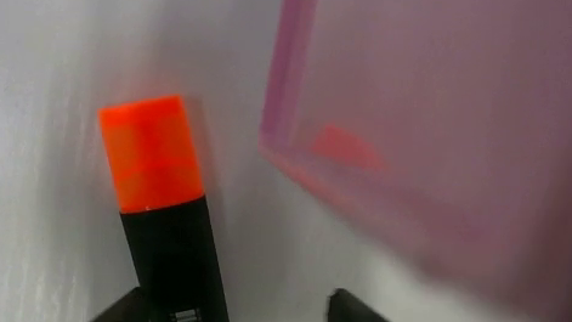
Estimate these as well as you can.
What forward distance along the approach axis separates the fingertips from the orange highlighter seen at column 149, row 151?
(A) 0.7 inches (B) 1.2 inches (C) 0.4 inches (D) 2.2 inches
(B)
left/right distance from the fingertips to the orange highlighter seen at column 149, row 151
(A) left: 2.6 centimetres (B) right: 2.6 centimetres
(A)
